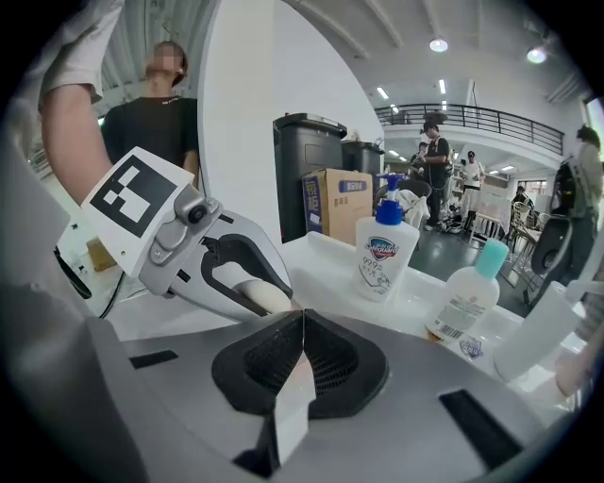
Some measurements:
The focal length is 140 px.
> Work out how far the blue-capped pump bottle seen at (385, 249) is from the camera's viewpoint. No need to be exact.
15cm
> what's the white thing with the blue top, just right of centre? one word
Bottle
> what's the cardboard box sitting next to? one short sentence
The cardboard box is next to a black bin.
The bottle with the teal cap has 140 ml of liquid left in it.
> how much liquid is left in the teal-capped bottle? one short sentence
The teal-capped bottle has 140 ml of liquid left.
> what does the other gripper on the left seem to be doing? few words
holding a whitish rounded object
